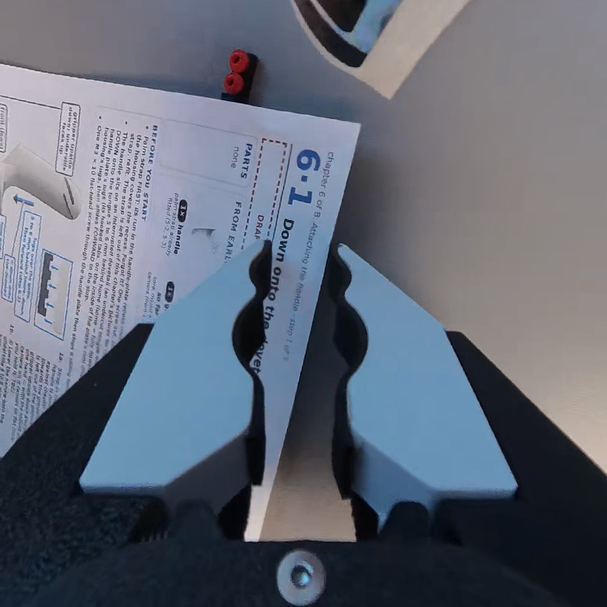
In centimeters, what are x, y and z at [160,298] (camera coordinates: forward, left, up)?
(19.1, 6.5, 0.3)

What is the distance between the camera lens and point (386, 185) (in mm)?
144

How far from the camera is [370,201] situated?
0.147 meters

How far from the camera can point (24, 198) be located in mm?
218

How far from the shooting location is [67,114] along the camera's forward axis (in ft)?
0.649

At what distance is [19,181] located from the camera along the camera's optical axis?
218 mm

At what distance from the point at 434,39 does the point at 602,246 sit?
82 mm

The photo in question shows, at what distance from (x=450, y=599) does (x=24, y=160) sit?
0.836 ft

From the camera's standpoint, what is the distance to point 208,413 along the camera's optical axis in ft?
0.247

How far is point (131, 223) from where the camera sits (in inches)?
7.55

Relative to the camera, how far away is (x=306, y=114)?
15.0cm

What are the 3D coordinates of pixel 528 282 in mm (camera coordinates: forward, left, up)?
(132, -71, 7)

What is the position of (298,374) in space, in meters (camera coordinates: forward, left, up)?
(0.169, 0.002, -0.028)

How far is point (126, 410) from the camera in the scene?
0.076 meters
